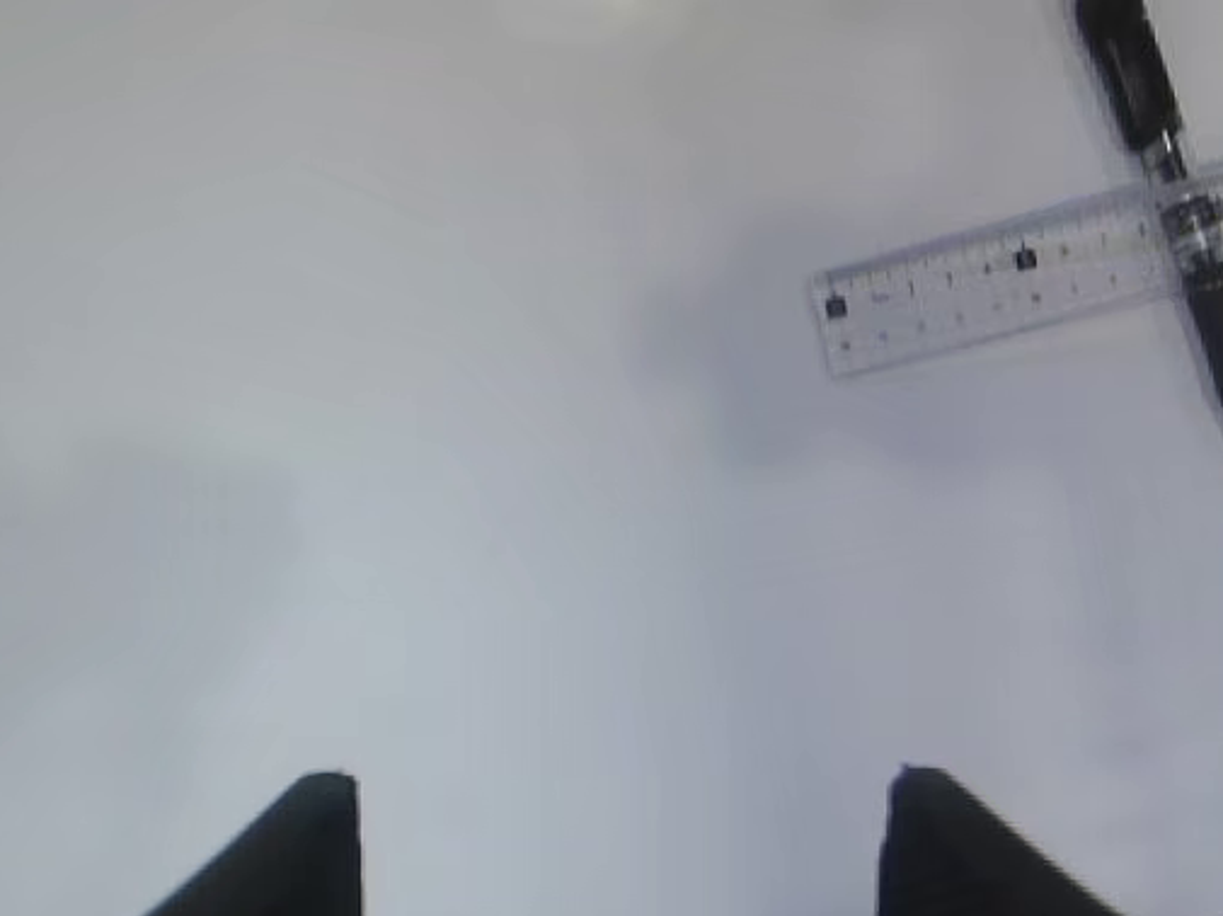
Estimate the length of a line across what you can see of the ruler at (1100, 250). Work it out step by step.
Physical span ≈ 2.9 cm
Edges: (1087, 199), (1114, 305)
Apparent span = √((1114 - 1087)² + (305 - 199)²) = 109 px
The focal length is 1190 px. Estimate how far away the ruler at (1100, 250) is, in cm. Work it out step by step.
Distance from the camera = focal length · physical span / apparent span = 1190 · 2.9 / 109 = 31.7 cm
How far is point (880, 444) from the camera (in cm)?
31.6
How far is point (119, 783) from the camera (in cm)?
30.8
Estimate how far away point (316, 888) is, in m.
0.10
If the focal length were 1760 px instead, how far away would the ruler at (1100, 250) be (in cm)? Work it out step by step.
Distance from the camera = focal length · physical span / apparent span = 1760 · 2.9 / 109 = 46.8 cm
